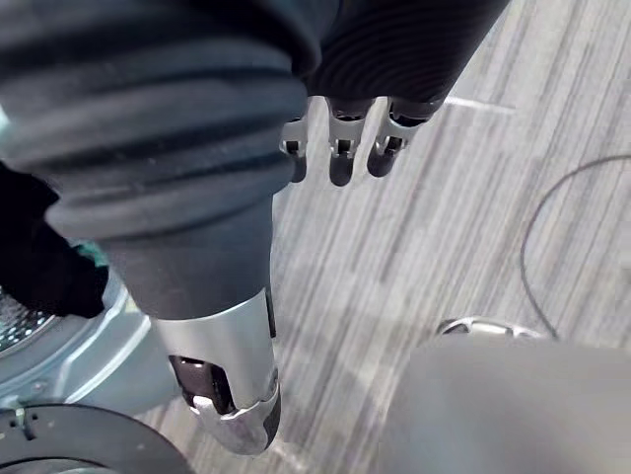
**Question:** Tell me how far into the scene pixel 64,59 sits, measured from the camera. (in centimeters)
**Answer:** 4.1 cm.

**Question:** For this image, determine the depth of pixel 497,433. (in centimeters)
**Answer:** 16.0 cm.

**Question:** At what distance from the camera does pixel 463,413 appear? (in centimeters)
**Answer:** 18.3 cm.

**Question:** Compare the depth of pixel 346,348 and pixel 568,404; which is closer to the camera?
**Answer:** Pixel 568,404.

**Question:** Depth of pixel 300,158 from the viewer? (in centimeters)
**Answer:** 15.0 cm.

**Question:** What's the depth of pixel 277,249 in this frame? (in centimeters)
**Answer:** 74.5 cm.

